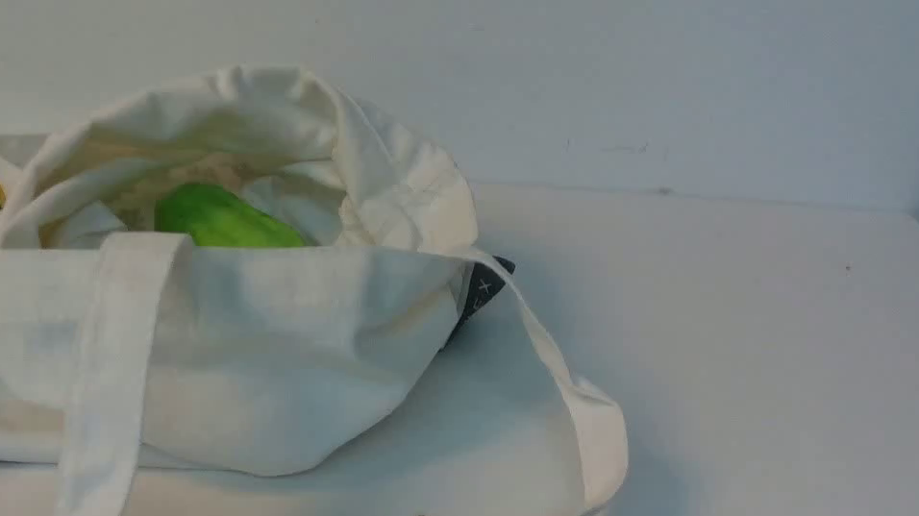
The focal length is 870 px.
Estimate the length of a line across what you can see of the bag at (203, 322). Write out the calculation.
Actual size ≈ 18.3 cm
Opposite edges: (80, 126), (322, 510)
Size in pixels = √((322 - 80)² + (510 - 126)²) = 454 px
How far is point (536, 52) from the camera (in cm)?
51.1
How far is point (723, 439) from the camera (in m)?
0.365
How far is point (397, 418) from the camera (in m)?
0.359
